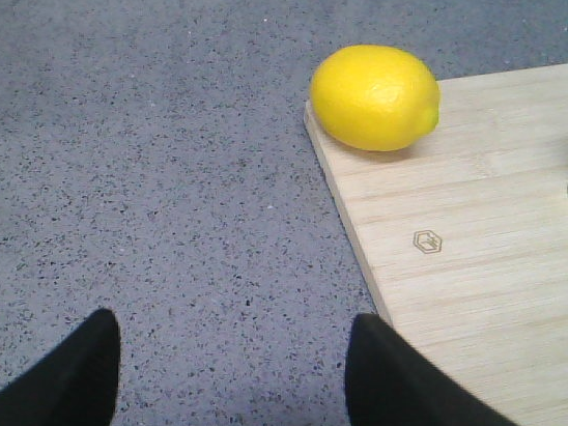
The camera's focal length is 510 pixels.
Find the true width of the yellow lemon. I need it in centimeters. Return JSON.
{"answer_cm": 7.9}

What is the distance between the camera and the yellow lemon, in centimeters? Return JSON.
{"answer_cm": 30.7}

